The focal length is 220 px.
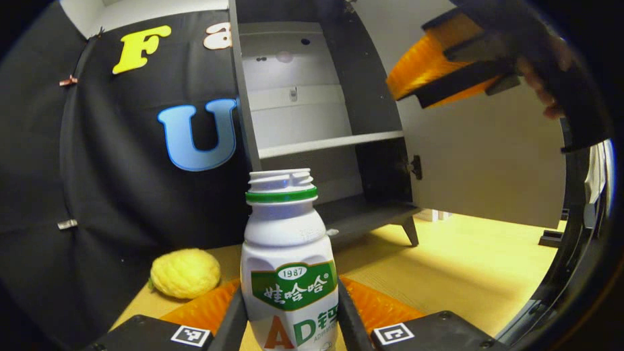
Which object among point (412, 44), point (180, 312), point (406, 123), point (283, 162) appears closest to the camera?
point (180, 312)

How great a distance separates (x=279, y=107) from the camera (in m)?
0.677

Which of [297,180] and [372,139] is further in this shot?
[372,139]

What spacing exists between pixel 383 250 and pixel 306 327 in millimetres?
522

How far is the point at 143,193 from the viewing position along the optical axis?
0.646m

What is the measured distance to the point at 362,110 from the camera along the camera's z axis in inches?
25.93

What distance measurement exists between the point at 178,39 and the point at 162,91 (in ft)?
1.147

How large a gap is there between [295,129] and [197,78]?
0.507 metres

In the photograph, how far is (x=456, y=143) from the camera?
0.345 m

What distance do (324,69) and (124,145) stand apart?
856 mm

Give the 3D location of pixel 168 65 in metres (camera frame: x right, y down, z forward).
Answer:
(-0.604, -0.551, 0.663)

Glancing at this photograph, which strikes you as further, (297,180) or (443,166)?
(443,166)

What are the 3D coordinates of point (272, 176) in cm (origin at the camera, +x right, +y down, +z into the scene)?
(-2.0, 0.0, 10.8)

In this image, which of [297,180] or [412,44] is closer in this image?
[297,180]

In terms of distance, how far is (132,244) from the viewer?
2.052 ft

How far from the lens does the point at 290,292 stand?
0.310 ft

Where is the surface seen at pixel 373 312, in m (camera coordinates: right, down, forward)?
(0.036, 0.083, 0.091)

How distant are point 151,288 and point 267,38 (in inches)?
40.32

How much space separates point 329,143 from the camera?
15.74 inches

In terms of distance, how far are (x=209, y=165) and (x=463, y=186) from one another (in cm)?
79.5

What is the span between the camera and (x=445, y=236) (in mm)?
534

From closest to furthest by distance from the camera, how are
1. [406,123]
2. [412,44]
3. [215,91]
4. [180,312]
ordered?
[180,312]
[412,44]
[406,123]
[215,91]

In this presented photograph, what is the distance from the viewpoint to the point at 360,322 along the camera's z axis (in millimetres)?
83
